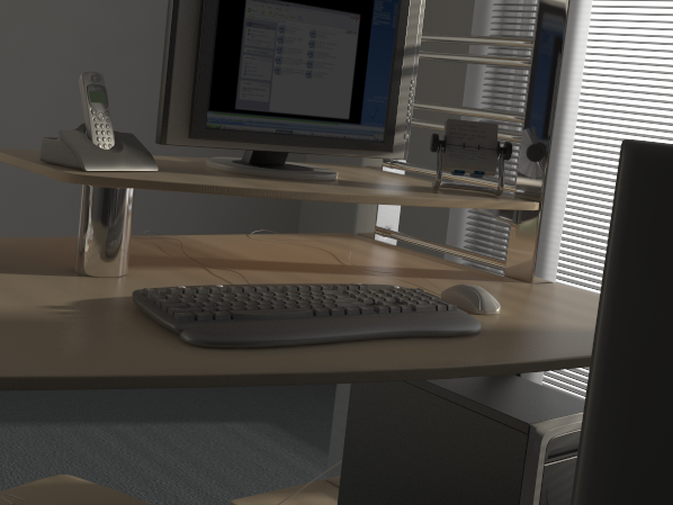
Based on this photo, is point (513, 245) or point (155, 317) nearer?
point (155, 317)

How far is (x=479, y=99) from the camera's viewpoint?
325 cm

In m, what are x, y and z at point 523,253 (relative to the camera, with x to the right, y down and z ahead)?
(0.36, 0.00, 1.91)

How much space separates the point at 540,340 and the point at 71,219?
2.21 m

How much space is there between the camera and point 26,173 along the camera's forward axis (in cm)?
319

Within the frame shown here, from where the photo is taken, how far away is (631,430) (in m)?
0.81

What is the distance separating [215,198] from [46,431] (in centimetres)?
107

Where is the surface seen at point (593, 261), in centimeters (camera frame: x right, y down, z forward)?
(75, 3, 289)

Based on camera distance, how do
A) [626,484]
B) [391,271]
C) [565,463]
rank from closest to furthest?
[626,484]
[565,463]
[391,271]

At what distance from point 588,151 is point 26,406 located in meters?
1.88

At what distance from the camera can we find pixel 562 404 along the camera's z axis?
173cm

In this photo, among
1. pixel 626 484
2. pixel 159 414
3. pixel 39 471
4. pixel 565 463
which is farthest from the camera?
pixel 159 414

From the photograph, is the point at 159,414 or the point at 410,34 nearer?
the point at 410,34

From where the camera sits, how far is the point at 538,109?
6.15 ft

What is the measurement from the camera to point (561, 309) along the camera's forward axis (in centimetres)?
167

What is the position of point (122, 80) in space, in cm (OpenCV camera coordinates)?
(-70, -57, 332)

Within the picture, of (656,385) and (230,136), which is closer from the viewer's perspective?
(656,385)

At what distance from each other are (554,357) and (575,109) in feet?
2.27

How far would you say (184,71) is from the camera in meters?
1.67

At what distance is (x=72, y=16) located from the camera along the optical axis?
10.4 ft

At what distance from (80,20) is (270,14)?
1.66 meters

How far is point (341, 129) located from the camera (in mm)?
1849

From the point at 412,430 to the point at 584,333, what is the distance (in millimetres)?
440
